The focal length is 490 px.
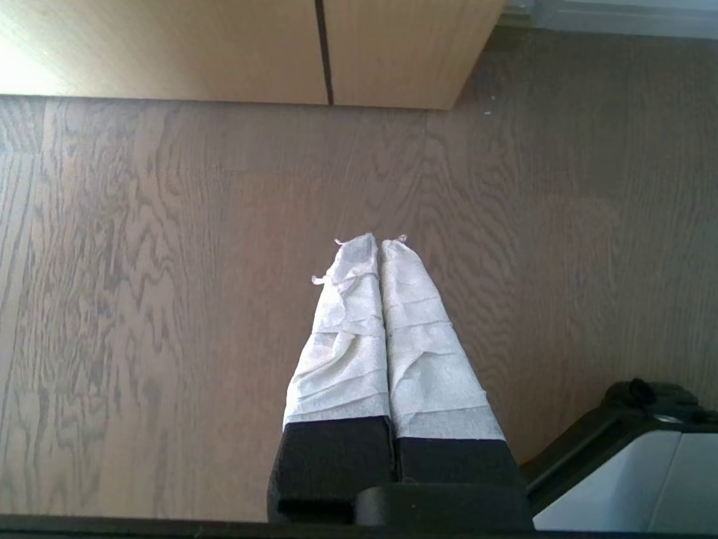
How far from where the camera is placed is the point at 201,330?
617 millimetres

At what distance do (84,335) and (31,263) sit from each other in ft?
0.400

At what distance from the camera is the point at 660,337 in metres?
0.630

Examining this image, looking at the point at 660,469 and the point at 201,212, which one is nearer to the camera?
the point at 660,469

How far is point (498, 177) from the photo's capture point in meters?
0.640

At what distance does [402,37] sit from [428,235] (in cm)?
25.0

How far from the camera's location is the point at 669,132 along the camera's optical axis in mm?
648

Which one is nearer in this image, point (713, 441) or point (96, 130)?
point (713, 441)

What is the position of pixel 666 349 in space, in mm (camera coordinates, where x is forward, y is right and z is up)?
(629, 385, -100)

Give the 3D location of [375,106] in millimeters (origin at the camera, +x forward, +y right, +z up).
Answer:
(642, 20, 213)

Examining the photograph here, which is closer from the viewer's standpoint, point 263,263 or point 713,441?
point 713,441

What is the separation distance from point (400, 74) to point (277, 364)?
37.4 cm

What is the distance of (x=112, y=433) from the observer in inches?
23.80

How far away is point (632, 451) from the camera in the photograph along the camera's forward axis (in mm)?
374

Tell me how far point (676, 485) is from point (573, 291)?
0.296 m

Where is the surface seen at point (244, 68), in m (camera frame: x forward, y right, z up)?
(0.529, -0.125, 0.221)

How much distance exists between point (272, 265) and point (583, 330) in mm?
403

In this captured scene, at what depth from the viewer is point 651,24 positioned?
2.074 feet

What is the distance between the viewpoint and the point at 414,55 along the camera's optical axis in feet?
1.621

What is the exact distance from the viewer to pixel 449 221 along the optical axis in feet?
2.083

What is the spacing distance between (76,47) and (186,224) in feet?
0.759
